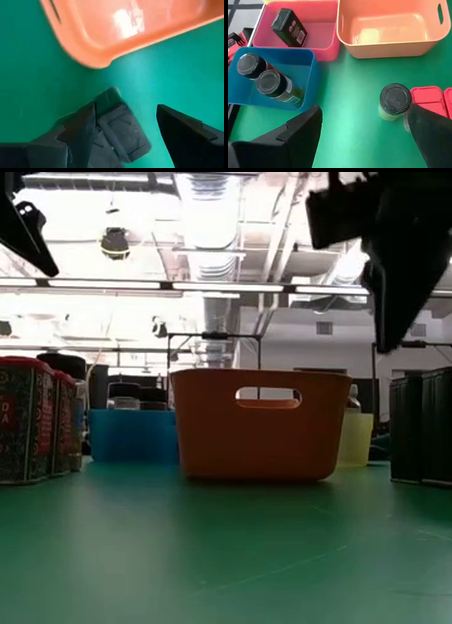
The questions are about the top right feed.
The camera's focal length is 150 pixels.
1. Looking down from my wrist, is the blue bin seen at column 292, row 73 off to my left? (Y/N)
Y
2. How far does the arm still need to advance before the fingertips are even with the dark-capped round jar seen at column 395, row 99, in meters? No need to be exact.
0.10 m
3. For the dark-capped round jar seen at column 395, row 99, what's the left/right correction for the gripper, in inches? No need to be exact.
Right: 2 in
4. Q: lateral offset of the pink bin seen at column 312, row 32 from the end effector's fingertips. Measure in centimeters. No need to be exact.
Left: 11 cm
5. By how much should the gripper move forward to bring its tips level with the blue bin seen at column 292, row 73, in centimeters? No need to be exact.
26 cm
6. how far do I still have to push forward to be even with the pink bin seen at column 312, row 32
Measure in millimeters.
332 mm
